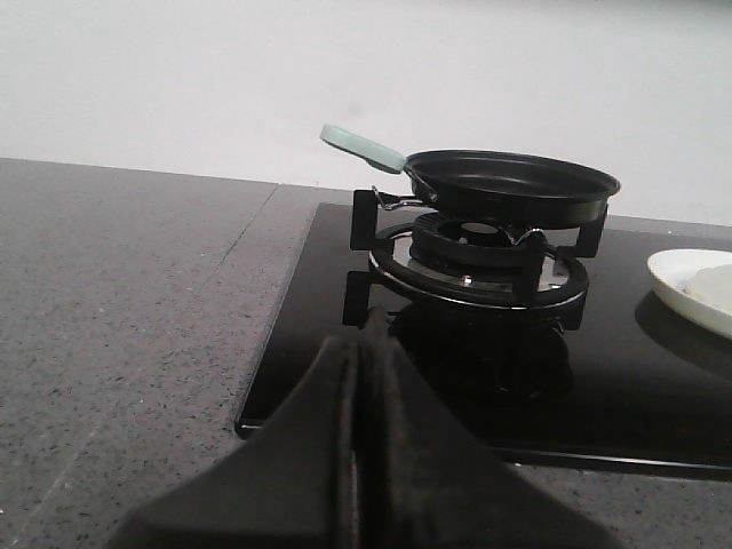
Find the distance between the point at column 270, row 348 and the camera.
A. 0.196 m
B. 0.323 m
B.
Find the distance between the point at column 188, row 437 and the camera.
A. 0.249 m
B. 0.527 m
A.
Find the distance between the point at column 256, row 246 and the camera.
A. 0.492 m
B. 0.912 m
A.
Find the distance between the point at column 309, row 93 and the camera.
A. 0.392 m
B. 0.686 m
B.
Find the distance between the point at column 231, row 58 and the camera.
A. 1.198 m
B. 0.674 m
B.
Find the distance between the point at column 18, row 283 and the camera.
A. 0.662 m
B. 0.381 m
B.
